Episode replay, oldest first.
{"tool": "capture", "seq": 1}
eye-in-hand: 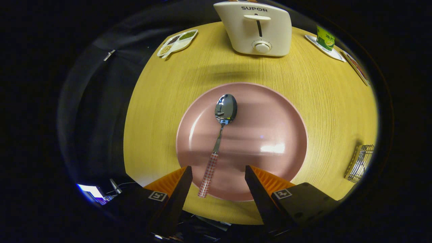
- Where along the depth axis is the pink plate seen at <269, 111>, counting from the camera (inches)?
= 6.2
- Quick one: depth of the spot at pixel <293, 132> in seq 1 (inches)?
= 5.5
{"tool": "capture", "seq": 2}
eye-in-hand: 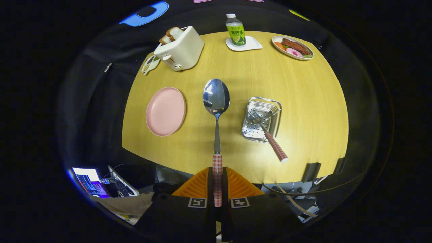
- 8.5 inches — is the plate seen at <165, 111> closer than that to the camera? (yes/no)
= No.
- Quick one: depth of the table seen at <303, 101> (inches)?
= 10.6
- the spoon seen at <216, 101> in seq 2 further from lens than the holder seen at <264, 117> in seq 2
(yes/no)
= No.
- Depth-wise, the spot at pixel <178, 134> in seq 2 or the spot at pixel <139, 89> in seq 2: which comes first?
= spot at pixel <178, 134> in seq 2
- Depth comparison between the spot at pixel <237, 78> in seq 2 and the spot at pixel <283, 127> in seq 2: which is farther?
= spot at pixel <237, 78> in seq 2
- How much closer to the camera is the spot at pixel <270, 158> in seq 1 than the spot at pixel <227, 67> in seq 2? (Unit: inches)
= 7.9
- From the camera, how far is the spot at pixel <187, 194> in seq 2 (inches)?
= 2.9
